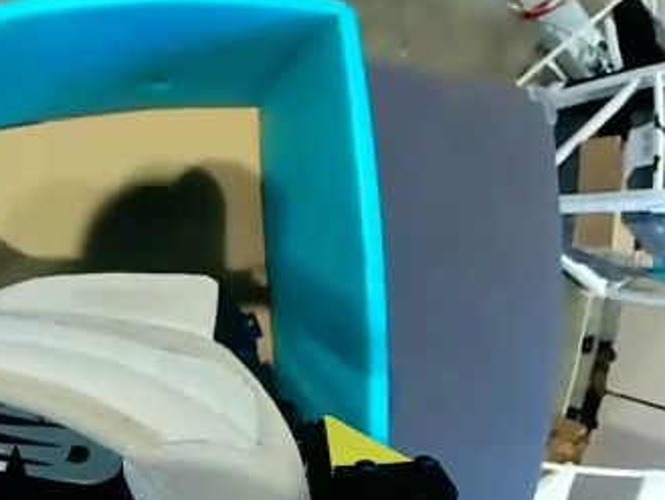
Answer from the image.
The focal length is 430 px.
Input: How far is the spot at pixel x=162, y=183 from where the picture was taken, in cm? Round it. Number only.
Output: 25
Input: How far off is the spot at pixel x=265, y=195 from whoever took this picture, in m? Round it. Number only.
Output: 0.28
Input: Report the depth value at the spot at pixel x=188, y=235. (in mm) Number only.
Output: 262
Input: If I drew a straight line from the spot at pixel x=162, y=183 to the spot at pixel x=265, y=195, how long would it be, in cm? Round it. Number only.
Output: 7
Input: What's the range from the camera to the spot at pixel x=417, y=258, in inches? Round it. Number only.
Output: 13
